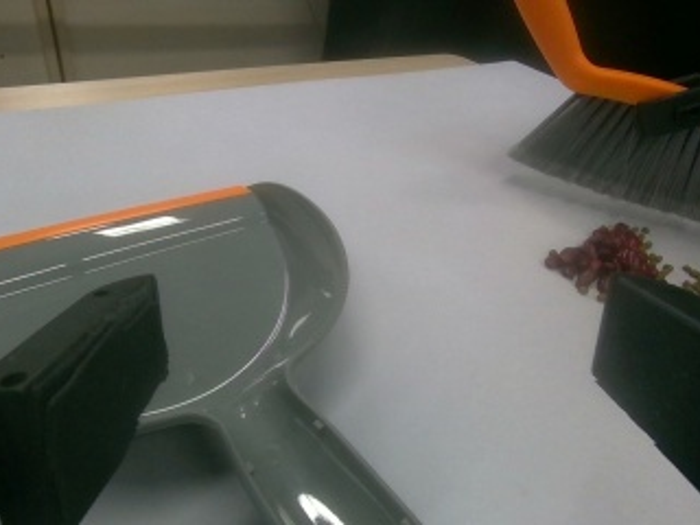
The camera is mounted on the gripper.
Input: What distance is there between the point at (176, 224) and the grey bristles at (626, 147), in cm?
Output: about 29.3 cm
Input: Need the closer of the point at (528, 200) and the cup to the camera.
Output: not in view
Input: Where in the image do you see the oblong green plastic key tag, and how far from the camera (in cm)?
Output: no oblong green plastic key tag in this image
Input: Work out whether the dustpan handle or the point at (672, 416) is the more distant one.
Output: the dustpan handle
